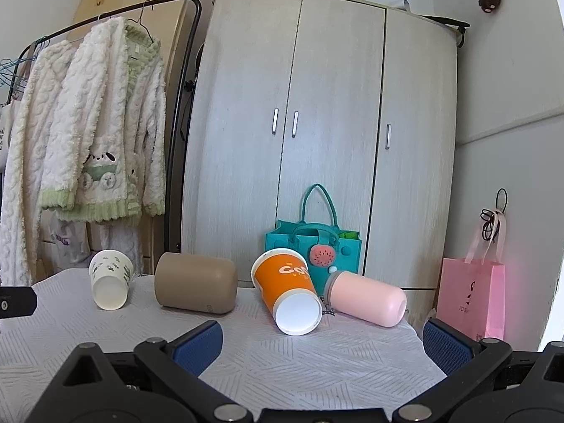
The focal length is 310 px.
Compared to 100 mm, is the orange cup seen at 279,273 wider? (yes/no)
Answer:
no
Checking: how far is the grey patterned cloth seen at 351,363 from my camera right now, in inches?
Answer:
Roughly 12.7 in from the viewpoint.
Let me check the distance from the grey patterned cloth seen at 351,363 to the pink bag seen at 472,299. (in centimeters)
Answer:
Somewhere around 71.8 cm.
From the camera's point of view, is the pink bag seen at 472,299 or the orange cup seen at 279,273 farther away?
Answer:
The pink bag, it's more distant.
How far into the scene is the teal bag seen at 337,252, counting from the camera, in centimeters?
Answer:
About 95.7 cm.
